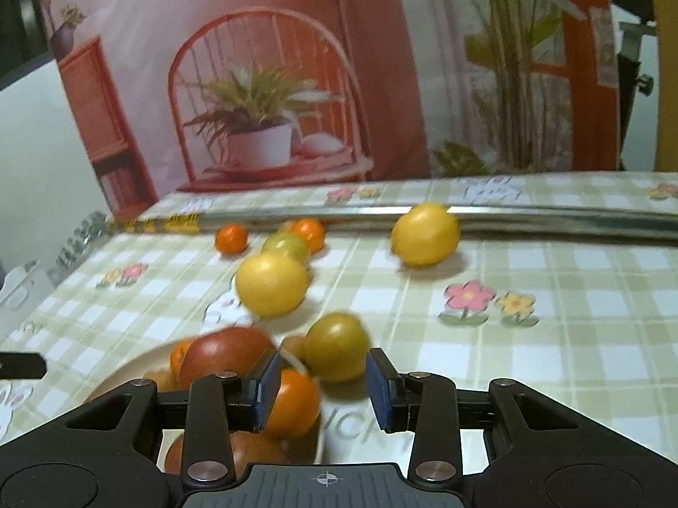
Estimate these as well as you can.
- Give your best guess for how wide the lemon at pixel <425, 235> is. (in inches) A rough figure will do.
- Approx. 2 in.
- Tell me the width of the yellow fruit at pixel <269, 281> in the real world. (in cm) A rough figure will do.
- Approx. 6 cm.
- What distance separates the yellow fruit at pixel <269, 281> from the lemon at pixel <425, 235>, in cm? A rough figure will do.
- Approx. 14 cm.
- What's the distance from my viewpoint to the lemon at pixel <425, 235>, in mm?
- Approx. 325 mm.
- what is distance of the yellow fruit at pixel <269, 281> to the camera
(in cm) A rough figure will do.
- Approx. 31 cm.
